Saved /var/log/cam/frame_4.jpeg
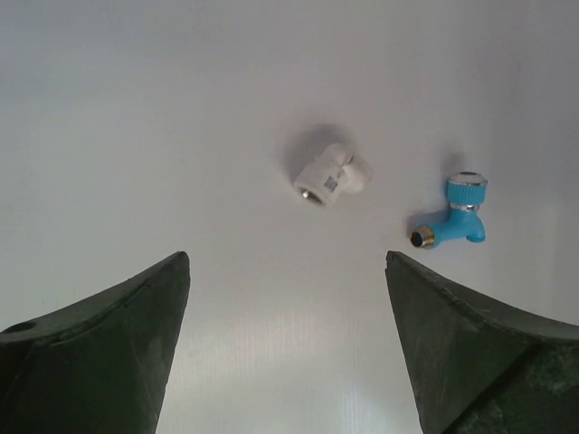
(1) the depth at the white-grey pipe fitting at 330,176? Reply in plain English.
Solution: The depth is 11.0 in.
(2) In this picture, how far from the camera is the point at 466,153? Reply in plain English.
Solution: 15.7 in from the camera.
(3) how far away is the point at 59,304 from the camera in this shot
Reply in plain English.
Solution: The camera is 9.3 in from the point at 59,304.
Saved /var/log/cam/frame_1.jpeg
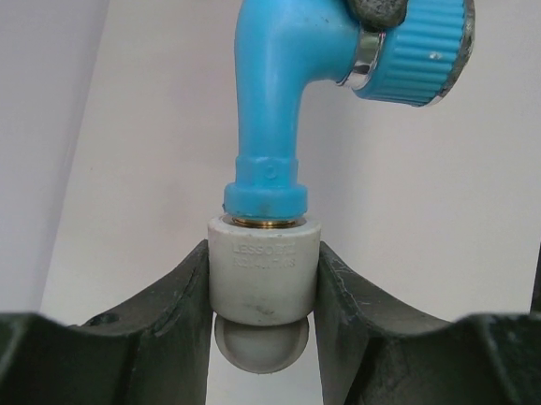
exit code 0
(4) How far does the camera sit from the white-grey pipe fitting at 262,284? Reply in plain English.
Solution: Roughly 4.3 in.
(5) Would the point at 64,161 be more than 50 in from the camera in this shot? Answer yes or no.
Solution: no
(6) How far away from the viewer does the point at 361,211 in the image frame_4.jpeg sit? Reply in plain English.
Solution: Maybe 13.4 in.
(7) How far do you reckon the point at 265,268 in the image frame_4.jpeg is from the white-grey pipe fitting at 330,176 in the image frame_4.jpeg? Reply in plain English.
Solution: About 3.7 in, straight-line.
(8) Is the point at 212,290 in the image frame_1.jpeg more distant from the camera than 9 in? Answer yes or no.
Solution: no
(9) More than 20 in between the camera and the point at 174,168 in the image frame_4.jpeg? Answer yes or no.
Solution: no
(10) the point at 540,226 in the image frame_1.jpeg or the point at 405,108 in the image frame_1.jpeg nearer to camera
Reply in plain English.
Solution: The point at 540,226 in the image frame_1.jpeg is closer.
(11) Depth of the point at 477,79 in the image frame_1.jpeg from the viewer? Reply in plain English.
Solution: Approximately 12.3 in.
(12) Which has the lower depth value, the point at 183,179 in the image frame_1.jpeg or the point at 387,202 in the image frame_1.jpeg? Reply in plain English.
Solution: It's the point at 387,202 in the image frame_1.jpeg.
